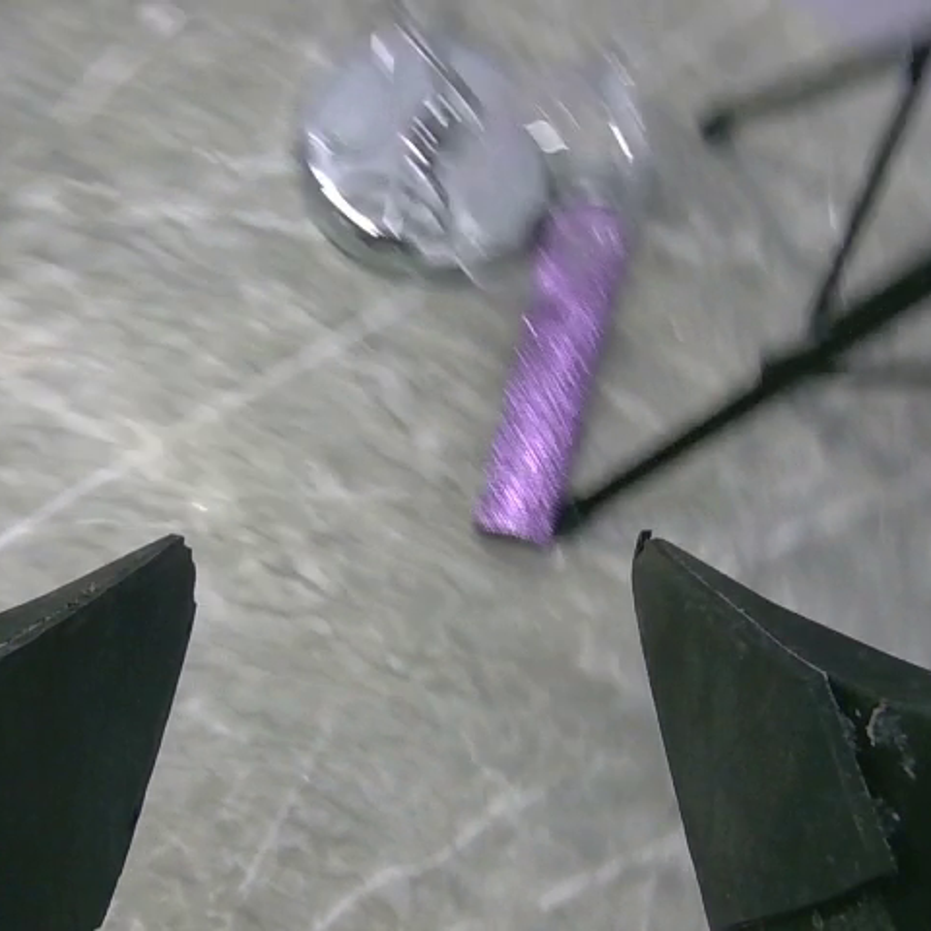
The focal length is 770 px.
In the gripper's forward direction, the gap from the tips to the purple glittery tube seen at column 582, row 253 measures 9.8 inches.
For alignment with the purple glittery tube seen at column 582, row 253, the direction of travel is right.
